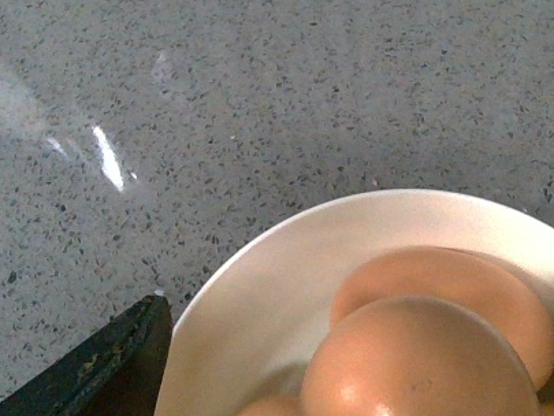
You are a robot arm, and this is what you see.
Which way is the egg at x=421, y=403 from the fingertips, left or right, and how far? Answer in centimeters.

I need to move sideways to line up with the egg at x=421, y=403, and the move is 0.4cm right.

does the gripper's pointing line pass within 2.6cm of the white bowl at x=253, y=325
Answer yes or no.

No.

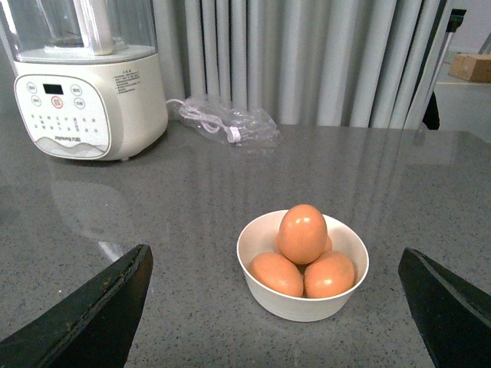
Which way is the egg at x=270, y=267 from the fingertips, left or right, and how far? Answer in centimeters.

I need to move sideways to line up with the egg at x=270, y=267, and the move is 1.3cm right.

